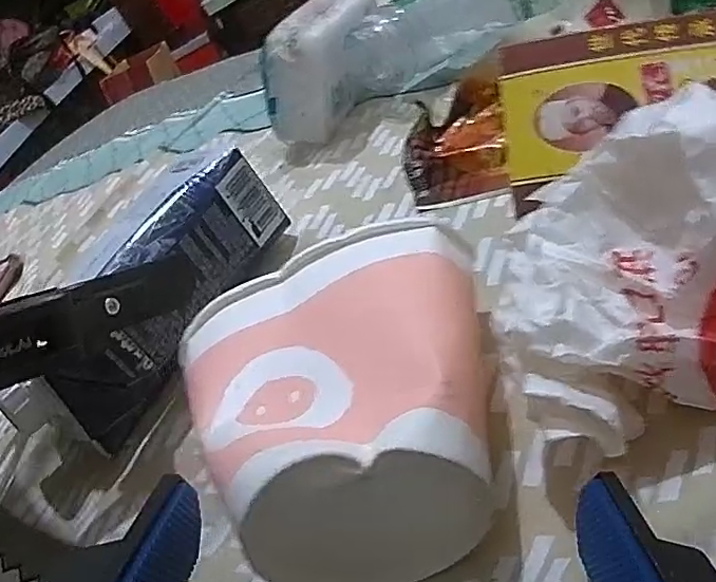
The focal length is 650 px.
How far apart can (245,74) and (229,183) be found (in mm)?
345

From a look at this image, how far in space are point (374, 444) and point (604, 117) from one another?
0.406ft

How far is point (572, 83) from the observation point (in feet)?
0.612

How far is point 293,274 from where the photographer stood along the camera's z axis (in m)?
0.181

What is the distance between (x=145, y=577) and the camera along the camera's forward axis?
7.8cm

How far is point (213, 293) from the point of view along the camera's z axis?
9.10 inches

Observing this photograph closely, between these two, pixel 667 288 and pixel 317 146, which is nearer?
pixel 667 288

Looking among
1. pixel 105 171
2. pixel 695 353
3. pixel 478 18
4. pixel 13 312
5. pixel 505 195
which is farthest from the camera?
pixel 105 171

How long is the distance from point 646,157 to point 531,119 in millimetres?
81

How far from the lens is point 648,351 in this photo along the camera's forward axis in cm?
11.7

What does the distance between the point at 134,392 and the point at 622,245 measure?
15.5cm

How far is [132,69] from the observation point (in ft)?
5.219

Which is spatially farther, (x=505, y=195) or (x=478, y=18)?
(x=478, y=18)

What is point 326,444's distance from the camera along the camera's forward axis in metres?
0.119

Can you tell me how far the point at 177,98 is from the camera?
0.600m

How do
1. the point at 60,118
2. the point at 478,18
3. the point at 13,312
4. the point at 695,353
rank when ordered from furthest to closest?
the point at 60,118
the point at 478,18
the point at 13,312
the point at 695,353

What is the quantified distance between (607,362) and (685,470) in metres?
0.036

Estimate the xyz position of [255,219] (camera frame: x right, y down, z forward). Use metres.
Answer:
(-0.040, -0.028, 0.251)

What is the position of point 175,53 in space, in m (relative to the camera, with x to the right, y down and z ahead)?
(-0.570, -0.745, 1.893)

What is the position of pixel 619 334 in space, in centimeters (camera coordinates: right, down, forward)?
(5.1, 0.8, 12.0)

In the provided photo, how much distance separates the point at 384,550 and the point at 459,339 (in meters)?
0.048

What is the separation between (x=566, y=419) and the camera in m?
0.126

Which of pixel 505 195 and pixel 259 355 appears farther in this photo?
pixel 505 195
